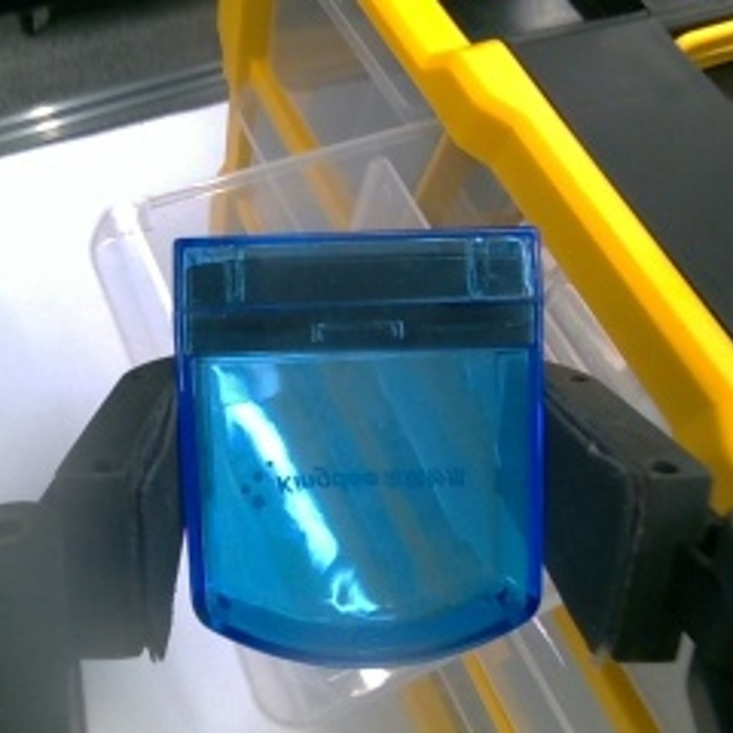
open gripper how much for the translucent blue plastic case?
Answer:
approximately 4.5 centimetres
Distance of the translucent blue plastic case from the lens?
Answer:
approximately 8.5 centimetres
